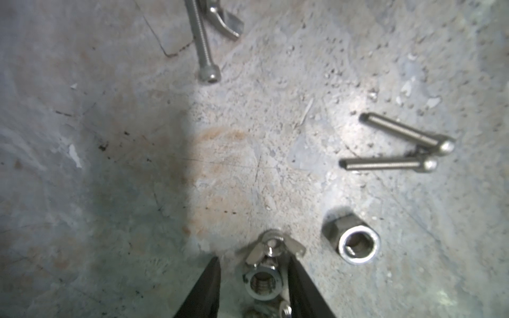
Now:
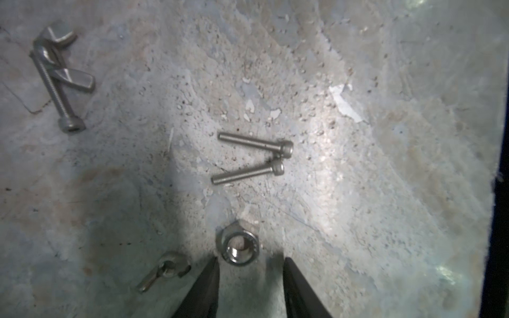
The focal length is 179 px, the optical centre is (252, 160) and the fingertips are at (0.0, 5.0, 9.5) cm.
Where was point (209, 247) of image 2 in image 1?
[316, 233]
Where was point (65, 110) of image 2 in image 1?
[208, 57]
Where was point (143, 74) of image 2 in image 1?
[296, 30]
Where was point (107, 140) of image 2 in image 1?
[238, 99]
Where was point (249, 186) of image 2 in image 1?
[378, 178]
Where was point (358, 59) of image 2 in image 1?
out of view
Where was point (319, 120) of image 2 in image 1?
[483, 119]
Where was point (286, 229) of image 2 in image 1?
[404, 232]
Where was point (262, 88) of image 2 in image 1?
[428, 69]
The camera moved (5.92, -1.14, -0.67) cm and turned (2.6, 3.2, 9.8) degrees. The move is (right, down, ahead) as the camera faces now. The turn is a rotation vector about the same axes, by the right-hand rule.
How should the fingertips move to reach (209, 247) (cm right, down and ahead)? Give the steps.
Same point in image 1: (316, 233)
Lens distortion: small
Corrected for the turn = (316, 233) rotated by (-2.6, -3.2, -9.8) degrees = (318, 230)
Disparity in x = 318 - 209 = 109 px
Pixels from centre = 318 - 252 = 66 px
Depth = (focal length * move right - pixels from centre * move ahead) / disparity = (179 * 5.92 - 66 * (-0.67)) / 109 = (1059.68 - (-44.22)) / 109 = 1103.9 / 109 = 10.1 cm
Right of the camera ~ -2.4 cm
Down from the camera ~ 4.6 cm
From the fingertips = (right, down, depth) - fingertips = (-2.4, 4.6, 10.1) - (0.0, 5.0, 9.5) = (-2.4, -0.4, 0.6) cm
Would closing now pinch that exact spot? maybe
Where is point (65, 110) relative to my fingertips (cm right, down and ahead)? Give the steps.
Same point in image 1: (208, 57)
Lens distortion: small
Corrected for the turn = (208, 57) rotated by (-2.6, -3.2, -9.8) degrees = (182, 75)
Disparity in x = 182 - 65 = 117 px
Pixels from centre = 182 - 252 = -70 px
Depth = (focal length * move right - pixels from centre * move ahead) / disparity = (179 * 5.92 - (-70) * (-0.67)) / 117 = (1059.68 - 46.9) / 117 = 1012.78 / 117 = 8.7 cm
Right of the camera = (x - centre x) * depth / focal length = (65 - 252) * 8.7 / 179 = -9.1 cm
Down from the camera = (y - centre y) * depth / focal length = (110 - 160) * 8.7 / 179 = -2.4 cm
From the fingertips = (right, down, depth) - fingertips = (-9.1, -2.4, 8.7) - (0.0, 5.0, 9.5) = (-9.1, -7.4, -0.8) cm
Would closing now pinch that exact spot? no
